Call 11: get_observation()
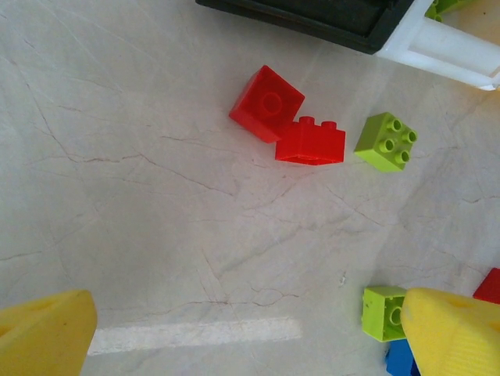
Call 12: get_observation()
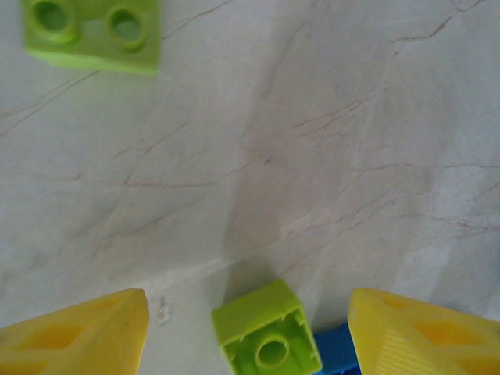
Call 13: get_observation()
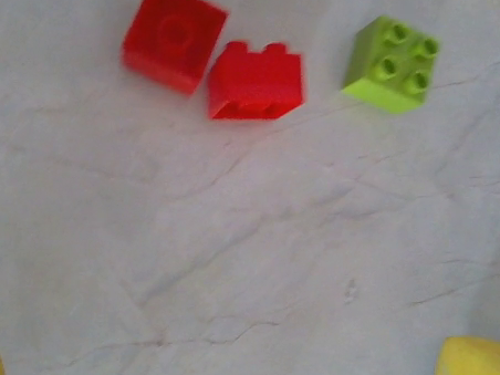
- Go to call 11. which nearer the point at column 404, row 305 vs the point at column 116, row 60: the point at column 404, row 305
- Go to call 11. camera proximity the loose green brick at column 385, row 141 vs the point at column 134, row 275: the point at column 134, row 275
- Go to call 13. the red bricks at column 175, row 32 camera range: 163 millimeters
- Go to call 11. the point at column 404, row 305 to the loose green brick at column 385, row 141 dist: 141 millimeters
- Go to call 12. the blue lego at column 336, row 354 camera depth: 125 millimeters
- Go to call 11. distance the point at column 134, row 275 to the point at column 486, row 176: 313 millimeters
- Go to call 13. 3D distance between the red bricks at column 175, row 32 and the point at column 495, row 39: 172 millimeters
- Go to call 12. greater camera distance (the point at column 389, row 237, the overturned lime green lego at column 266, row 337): the point at column 389, row 237
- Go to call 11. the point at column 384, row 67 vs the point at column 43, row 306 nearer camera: the point at column 43, row 306
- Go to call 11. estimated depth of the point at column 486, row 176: 282 millimeters
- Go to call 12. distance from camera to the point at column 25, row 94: 91 millimeters
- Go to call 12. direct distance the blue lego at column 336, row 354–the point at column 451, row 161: 100 millimeters
